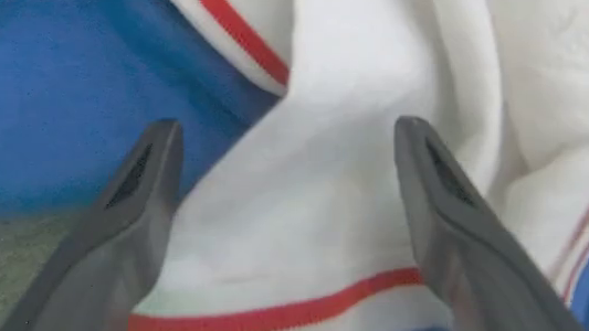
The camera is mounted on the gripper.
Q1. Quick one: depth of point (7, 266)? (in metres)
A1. Close to 0.118 m.

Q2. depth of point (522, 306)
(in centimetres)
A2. It's 7.3 cm away.

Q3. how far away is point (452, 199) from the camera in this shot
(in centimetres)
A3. 9.0 cm, roughly.

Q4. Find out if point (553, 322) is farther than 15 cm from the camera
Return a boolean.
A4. False

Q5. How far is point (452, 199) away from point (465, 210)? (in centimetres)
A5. Somewhere around 0.3 cm.

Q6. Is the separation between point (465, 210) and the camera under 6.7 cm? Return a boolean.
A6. False

